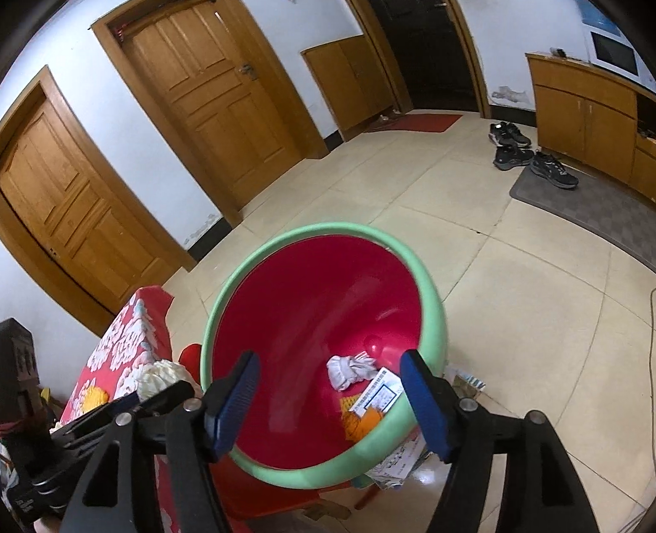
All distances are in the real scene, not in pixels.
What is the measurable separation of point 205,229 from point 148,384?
1.704 meters

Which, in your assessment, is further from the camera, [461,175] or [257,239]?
[257,239]

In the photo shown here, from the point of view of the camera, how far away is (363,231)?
235mm

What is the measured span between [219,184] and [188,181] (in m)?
0.348

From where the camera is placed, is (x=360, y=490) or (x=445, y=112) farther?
(x=445, y=112)

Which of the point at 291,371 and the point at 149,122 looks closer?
the point at 291,371

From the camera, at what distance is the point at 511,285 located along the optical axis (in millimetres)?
653

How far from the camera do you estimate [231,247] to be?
1.579 metres

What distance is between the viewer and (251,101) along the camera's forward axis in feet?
5.471

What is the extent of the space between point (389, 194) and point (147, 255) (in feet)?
5.672

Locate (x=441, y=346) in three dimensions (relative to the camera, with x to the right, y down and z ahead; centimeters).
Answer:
(6.9, 4.8, 14.0)

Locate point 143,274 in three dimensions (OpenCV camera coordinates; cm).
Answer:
(-142.9, 2.7, 162.8)

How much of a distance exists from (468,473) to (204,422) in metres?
0.082

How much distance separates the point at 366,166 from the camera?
5.103ft

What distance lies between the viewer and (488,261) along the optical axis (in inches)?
29.37

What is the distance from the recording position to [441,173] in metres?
1.191

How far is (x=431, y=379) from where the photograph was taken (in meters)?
0.086
